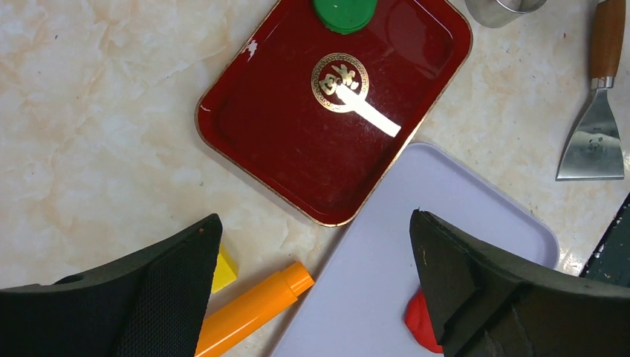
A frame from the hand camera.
remaining stroke from the gripper tips to the yellow block = 3.3 cm
camera-to-red tray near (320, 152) distance = 30.4 cm
lateral move to align with the yellow block = left: 7.9 cm
